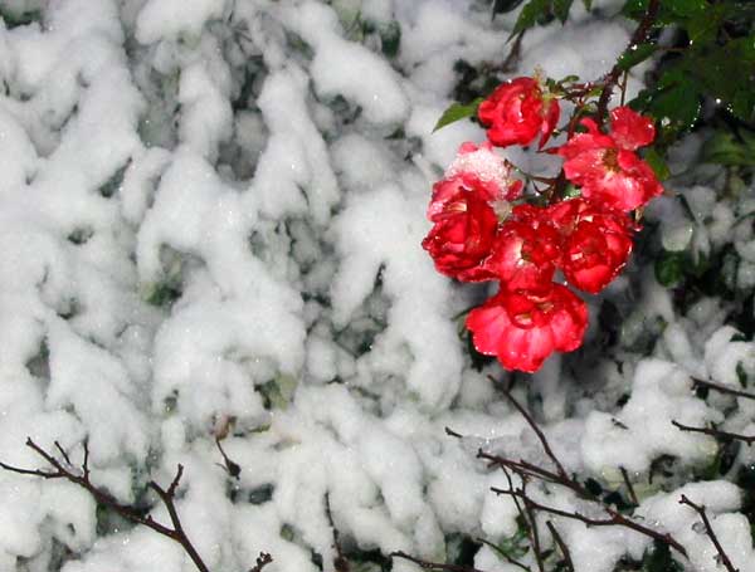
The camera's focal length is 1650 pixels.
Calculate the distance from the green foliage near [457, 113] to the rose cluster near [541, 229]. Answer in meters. 0.157 meters
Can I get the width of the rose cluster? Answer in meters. 0.133 meters
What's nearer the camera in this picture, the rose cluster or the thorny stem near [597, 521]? The rose cluster
